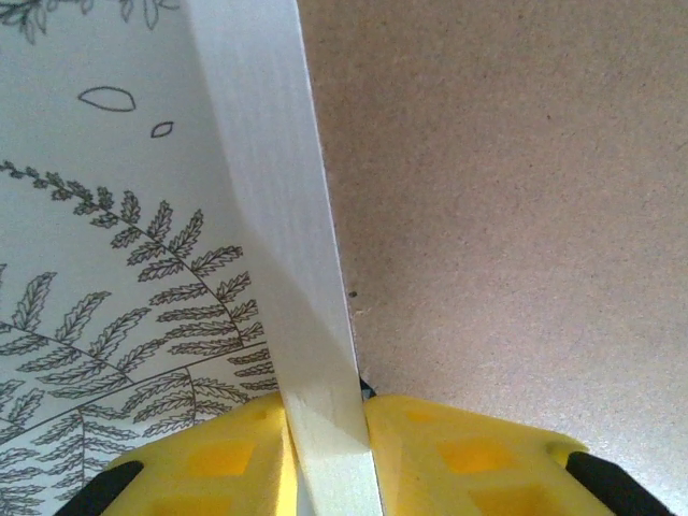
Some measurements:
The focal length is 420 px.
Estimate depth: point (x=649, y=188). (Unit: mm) about 98 millimetres
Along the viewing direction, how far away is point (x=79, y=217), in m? about 0.075 metres
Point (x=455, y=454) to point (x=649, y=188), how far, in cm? about 7.9 centimetres
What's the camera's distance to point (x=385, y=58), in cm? about 7.6 centimetres
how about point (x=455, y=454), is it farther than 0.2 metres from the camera no
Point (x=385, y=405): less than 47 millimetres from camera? no
